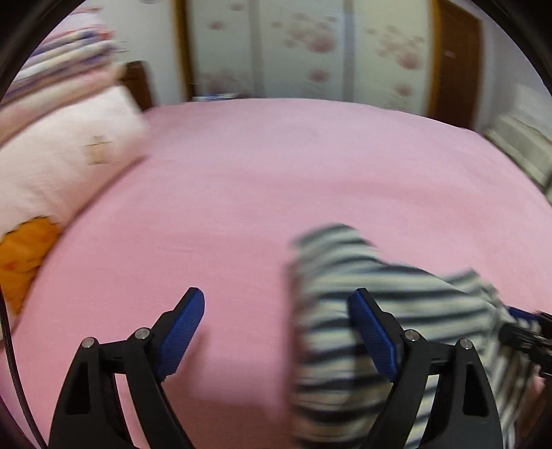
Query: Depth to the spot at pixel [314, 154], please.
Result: 39.0 centimeters.
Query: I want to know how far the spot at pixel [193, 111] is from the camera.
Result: 81.5 centimeters.
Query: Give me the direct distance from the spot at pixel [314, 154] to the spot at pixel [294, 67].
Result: 142.1 centimeters.
